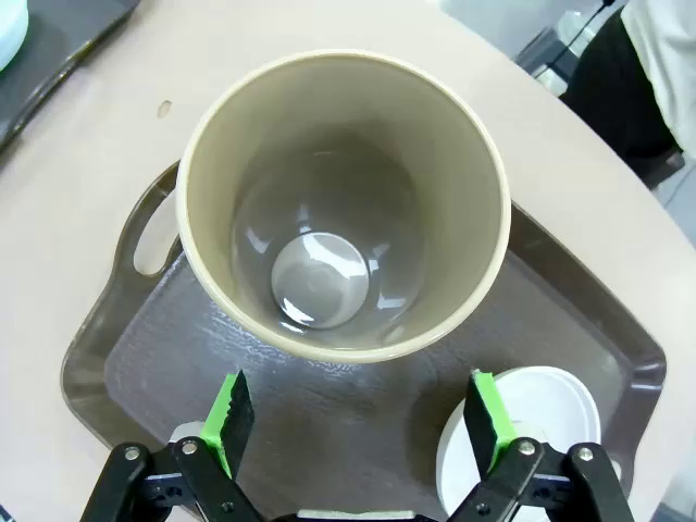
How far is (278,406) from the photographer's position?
237 millimetres

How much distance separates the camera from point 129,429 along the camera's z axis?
0.23 meters

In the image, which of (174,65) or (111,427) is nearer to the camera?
(111,427)

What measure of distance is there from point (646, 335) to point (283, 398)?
0.27 metres

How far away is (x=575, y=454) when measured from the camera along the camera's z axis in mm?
84

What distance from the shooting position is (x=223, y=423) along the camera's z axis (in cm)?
10.5

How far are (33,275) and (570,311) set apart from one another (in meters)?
0.41

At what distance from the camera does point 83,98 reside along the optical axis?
0.923 ft

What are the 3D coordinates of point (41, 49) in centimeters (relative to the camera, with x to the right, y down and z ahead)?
(-32.9, -24.8, 29.4)

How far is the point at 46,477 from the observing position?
0.757 feet

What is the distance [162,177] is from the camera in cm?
25.2

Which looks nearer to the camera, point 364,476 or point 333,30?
point 364,476

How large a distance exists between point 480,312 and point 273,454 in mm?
161

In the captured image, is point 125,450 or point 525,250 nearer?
point 125,450

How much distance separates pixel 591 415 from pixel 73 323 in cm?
37.2

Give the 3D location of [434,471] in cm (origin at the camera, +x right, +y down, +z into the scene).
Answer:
(6.2, 12.8, 23.0)

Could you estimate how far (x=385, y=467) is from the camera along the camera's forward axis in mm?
229
